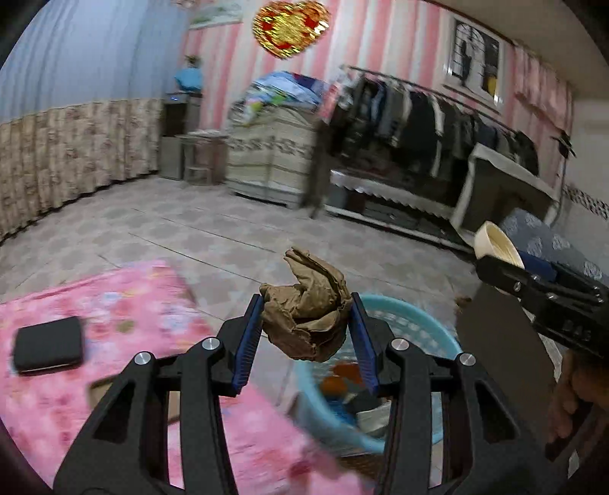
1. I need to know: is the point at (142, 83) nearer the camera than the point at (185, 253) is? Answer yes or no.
No.
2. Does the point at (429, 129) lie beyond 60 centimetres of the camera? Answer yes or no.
Yes.
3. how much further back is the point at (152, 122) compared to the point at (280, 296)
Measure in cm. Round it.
About 196 centimetres.
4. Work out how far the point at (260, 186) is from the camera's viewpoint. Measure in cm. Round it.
About 202 centimetres.
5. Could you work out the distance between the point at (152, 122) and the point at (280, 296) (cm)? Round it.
About 300 centimetres.
